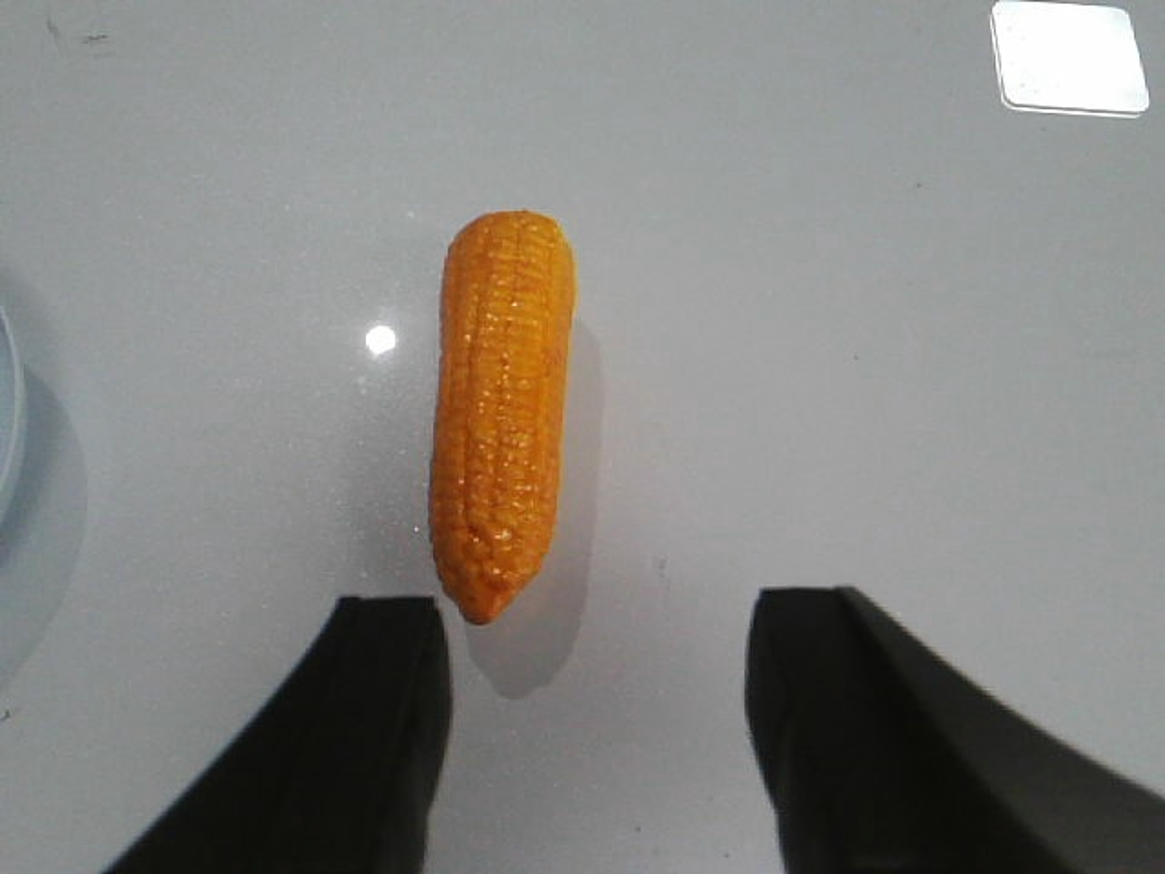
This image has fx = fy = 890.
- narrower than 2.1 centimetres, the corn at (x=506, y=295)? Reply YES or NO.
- NO
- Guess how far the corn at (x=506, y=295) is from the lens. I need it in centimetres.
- 28.0 centimetres
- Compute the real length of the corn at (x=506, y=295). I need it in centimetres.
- 13.3 centimetres
